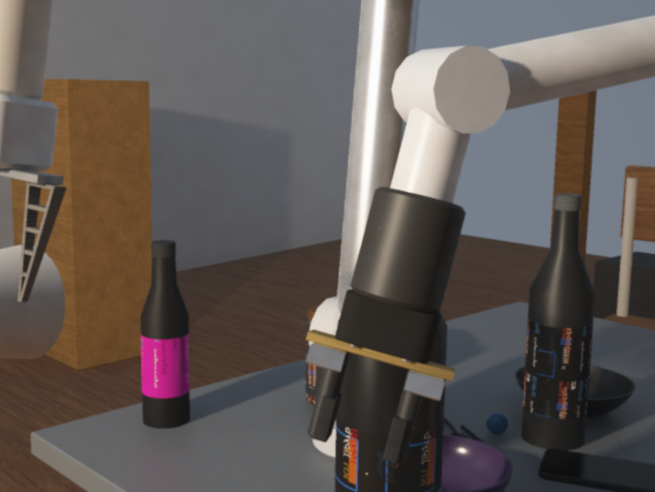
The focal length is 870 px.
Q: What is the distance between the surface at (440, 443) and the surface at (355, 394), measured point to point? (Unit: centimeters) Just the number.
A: 8.4
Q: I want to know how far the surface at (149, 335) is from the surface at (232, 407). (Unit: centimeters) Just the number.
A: 16.9
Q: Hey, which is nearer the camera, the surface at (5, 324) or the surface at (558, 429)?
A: surface at (5, 324)
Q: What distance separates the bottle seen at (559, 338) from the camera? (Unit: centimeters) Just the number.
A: 101.2
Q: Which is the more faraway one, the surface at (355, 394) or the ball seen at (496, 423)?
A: ball seen at (496, 423)
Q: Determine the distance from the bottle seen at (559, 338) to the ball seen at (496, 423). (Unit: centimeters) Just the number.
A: 13.8
